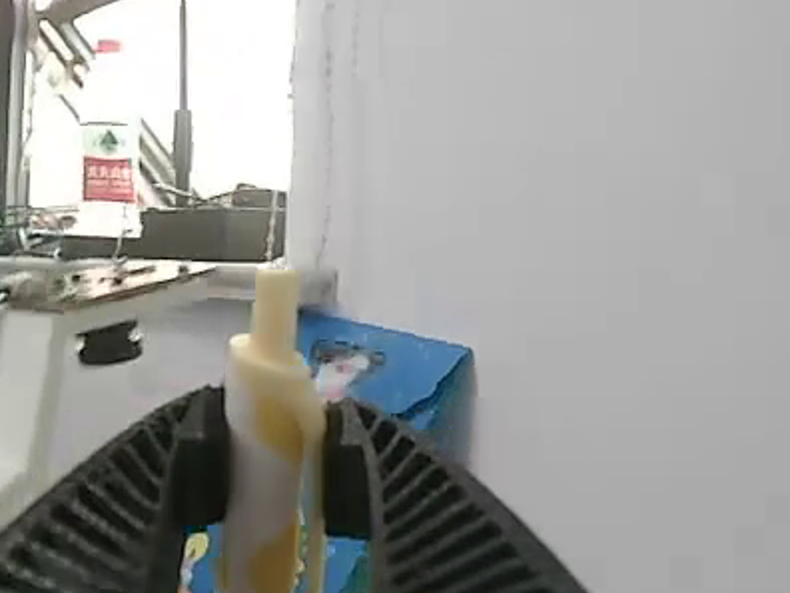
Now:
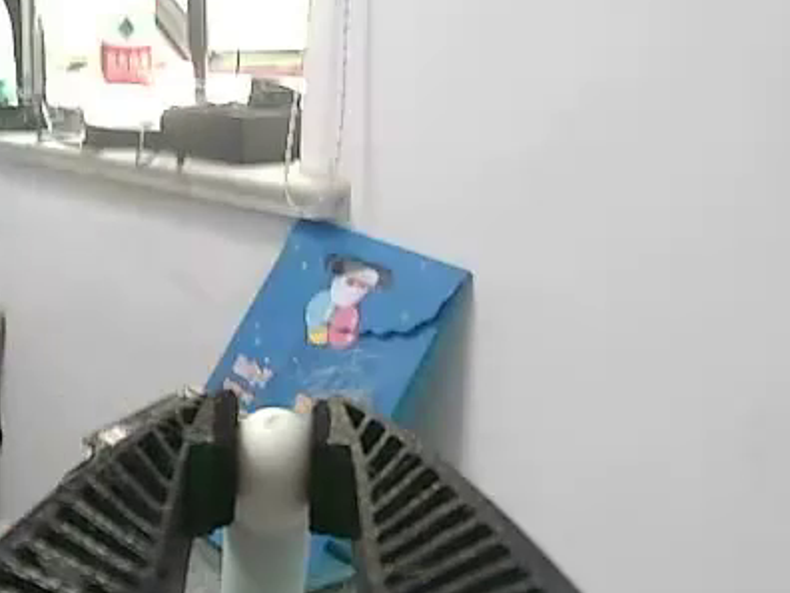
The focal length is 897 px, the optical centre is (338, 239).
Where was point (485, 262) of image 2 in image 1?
[484, 333]
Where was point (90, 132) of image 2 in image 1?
[66, 243]
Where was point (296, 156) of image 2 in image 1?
[278, 254]
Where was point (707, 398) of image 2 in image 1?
[746, 461]
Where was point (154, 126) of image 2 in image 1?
[133, 234]
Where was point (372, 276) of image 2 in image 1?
[362, 361]
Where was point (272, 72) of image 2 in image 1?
[256, 183]
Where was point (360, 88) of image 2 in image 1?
[346, 165]
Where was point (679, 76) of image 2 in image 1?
[684, 110]
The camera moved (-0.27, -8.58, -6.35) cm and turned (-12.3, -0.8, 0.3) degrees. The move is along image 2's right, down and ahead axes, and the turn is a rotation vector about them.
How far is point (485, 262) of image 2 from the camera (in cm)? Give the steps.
Match in image 1: (484, 333)
Lens distortion: small
Without the rotation = (484, 333) rotated by (12.3, 0.8, -0.3) degrees = (497, 139)
Disparity in y = 139 − 262 = -123 px
Pixels from centre = 139 − 239 = -100 px
Depth = (focal length × move down − pixels from centre × move ahead) / disparity = (897 × (-8.58) − (-100) × (-6.35)) / (-123) = (-7696.26 − 635) / (-123) = -8331.26 / (-123) = 67.7 cm
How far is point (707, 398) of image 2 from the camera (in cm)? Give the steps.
Match in image 1: (746, 461)
Lens distortion: small
Without the rotation = (746, 461) rotated by (12.3, 0.8, -0.3) degrees = (750, 263)
Disparity in y = 263 − 398 = -135 px
Pixels from centre = 263 − 239 = 24 px
Depth = (focal length × move down − pixels from centre × move ahead) / disparity = (897 × (-8.58) − 24 × (-6.35)) / (-135) = (-7696.26 − (-152.4)) / (-135) = -7543.86 / (-135) = 55.9 cm
